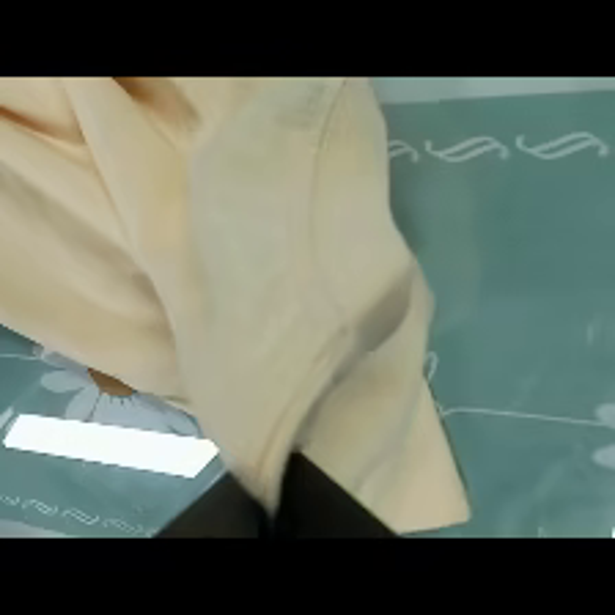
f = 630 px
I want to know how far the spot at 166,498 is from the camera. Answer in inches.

The camera is 15.7 in from the spot at 166,498.

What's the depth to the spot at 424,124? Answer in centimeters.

26.0 cm.

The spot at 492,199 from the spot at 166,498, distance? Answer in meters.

I'd say 0.262 m.

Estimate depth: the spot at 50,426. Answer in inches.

Close to 16.4 in.

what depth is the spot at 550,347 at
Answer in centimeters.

Around 27.2 cm.

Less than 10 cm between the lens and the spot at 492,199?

No.

